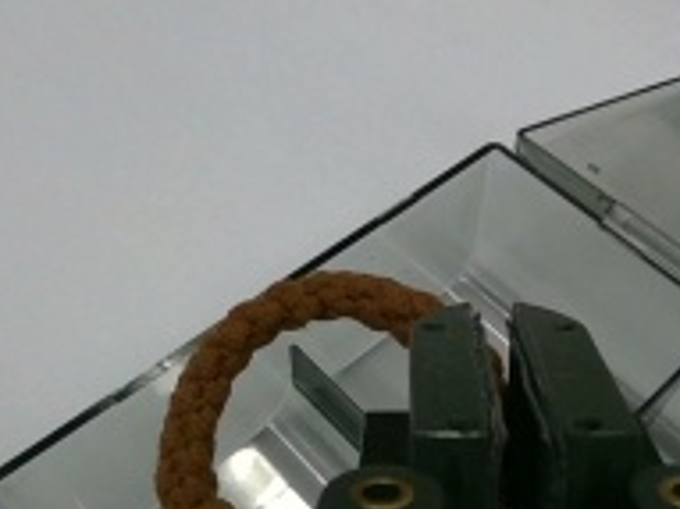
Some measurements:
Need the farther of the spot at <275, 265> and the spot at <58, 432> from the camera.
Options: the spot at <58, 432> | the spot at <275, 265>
the spot at <275, 265>
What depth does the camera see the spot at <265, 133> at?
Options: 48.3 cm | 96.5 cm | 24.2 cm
24.2 cm
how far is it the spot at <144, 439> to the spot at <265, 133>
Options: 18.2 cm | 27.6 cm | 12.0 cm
12.0 cm
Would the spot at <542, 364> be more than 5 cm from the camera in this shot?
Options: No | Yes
Yes
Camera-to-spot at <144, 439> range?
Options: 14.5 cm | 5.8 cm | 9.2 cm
14.5 cm
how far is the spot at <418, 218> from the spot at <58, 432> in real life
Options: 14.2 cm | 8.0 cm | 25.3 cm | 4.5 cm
8.0 cm
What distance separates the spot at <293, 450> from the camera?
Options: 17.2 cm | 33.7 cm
17.2 cm
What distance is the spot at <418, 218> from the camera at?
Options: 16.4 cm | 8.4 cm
16.4 cm
